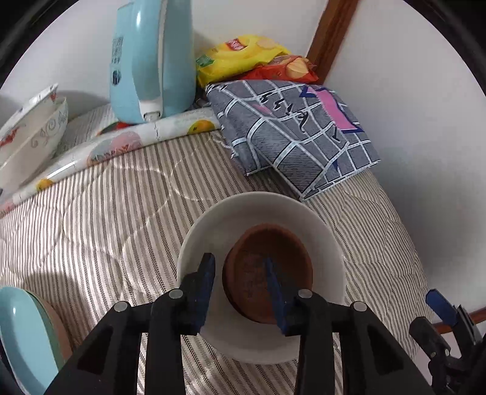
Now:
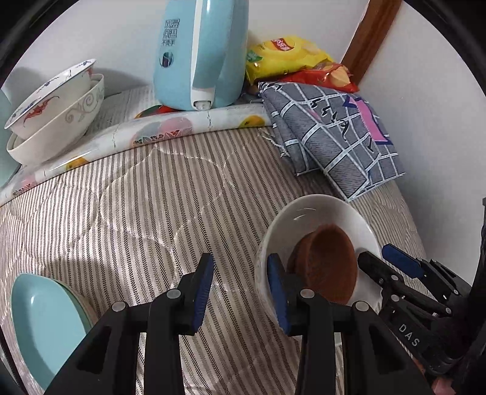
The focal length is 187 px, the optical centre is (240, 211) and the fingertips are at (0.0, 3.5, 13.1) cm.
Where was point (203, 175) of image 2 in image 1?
[150, 185]
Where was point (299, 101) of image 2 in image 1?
[245, 98]
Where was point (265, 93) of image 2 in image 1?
[209, 95]
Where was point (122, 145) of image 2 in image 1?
[80, 164]
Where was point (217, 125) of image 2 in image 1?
[164, 134]
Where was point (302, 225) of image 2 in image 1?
[235, 227]
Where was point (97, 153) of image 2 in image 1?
[59, 174]
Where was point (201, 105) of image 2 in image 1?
[149, 117]
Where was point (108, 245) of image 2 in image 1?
[70, 258]
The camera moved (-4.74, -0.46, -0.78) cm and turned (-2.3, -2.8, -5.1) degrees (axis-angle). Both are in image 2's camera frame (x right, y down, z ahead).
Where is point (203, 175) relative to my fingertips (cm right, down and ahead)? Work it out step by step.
Same point in image 1: (150, 185)
Lens distortion: too large to triangulate
Estimated depth: about 20.4 cm
Right of the camera = (x - centre x) * depth / focal length = (203 - 240) * 20.4 / 187 = -4.0 cm
Down from the camera = (y - centre y) * depth / focal length = (175 - 211) * 20.4 / 187 = -3.9 cm
Offset = (right, down, depth) - fingertips = (-4.0, -3.9, 20.4) - (0.0, 3.5, 13.1) = (-4.0, -7.4, 7.3) cm
Is that point where the fingertips would close? no
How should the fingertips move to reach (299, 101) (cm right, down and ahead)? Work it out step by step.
Same point in image 1: (245, 98)
Lens distortion: too large to triangulate
Estimated depth: about 20.5 cm
Right of the camera: about 7.7 cm
Down from the camera: about -14.3 cm
Offset = (right, down, depth) - fingertips = (7.7, -14.3, 20.5) - (0.0, 3.5, 13.1) = (7.7, -17.8, 7.4) cm
Is that point where the fingertips would close? no
